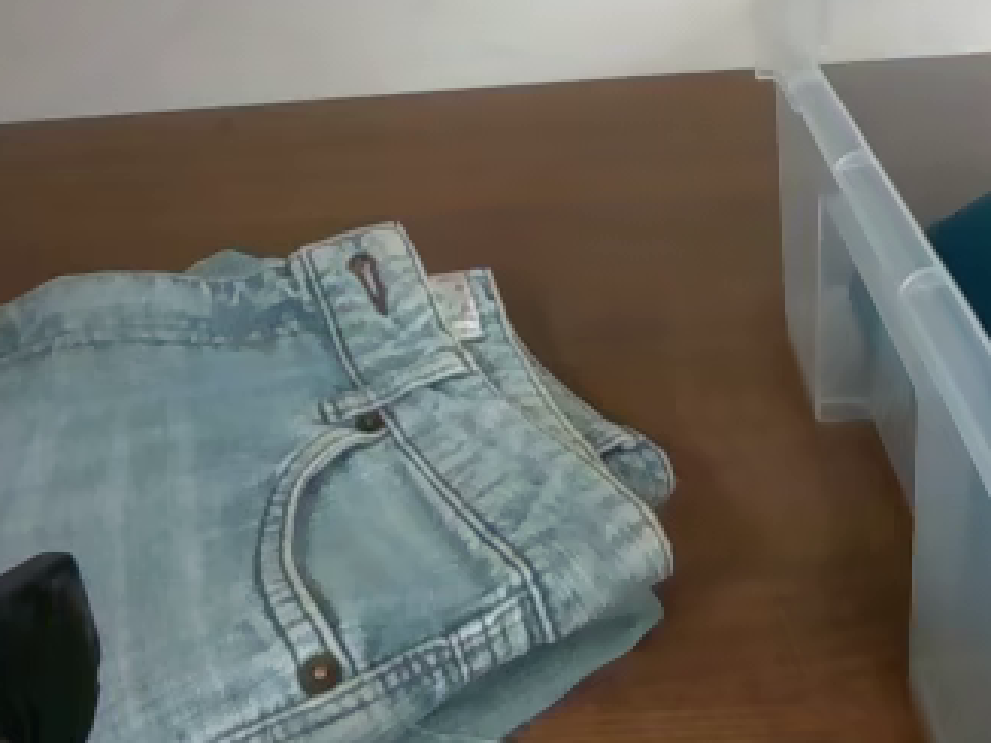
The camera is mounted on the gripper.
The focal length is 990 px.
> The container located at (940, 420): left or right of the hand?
right
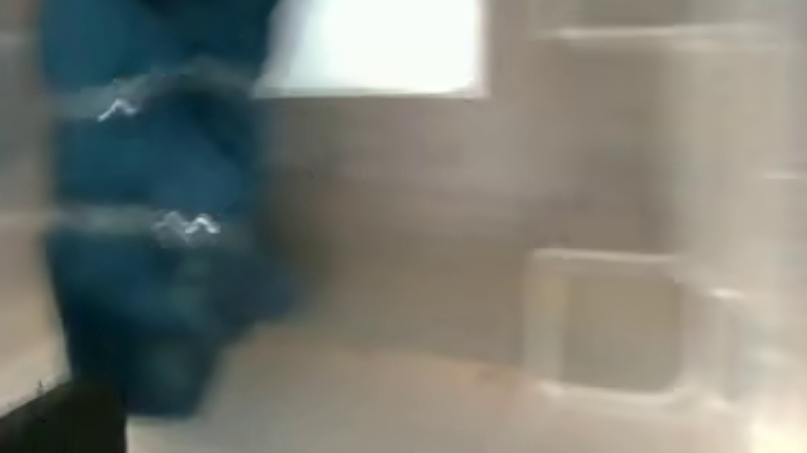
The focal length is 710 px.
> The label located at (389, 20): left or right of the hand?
left
